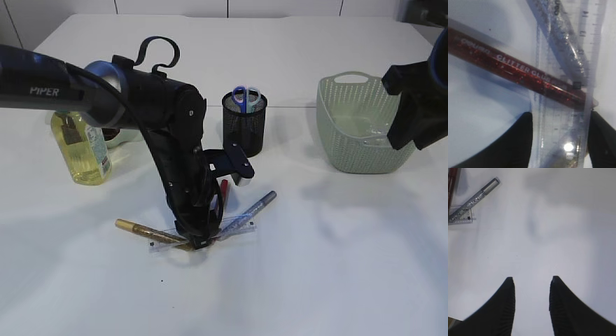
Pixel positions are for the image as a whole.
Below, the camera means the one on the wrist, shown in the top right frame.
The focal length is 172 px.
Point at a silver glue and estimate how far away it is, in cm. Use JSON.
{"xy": [560, 39], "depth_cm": 9.8}
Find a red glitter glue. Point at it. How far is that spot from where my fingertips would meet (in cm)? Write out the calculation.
Where the fingertips would meet: pixel (560, 123), depth ≈ 12.0 cm
Red glitter glue: pixel (515, 68), depth ≈ 10.1 cm
Ahead = object depth − fingertip depth = 10.1 − 12.0 = -1.9 cm
Right of the fingertips ≈ -2.7 cm
Down from the fingertips ≈ -3.8 cm
Distance = √(ahead² + right² + down²) = √((-1.9)² + (-2.7)² + (-3.8)²) = 5.0 cm
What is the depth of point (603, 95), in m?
0.120
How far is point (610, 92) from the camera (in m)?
0.120
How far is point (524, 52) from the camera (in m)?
0.110
